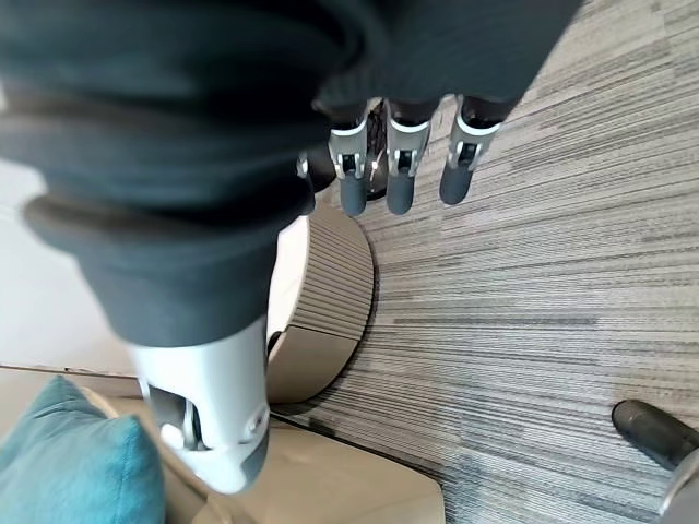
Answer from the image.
Looking at this photo, what's the depth of the point at (447,111), in cm? 83.1 cm
Give me the range from the camera to the point at (588,289). Answer in cm. 55.4 cm
Am I right that the point at (212,500) is closer to the camera than the point at (412,502), or not? Yep
Compared with the point at (486,202), is the point at (399,157) closer to the camera? Yep
what is distance of the point at (660,349) to the camera
Answer in cm. 48.1 cm
Compute the norm of the vector from the point at (399,157) to the point at (212,500). Answer in cm. 39.9 cm
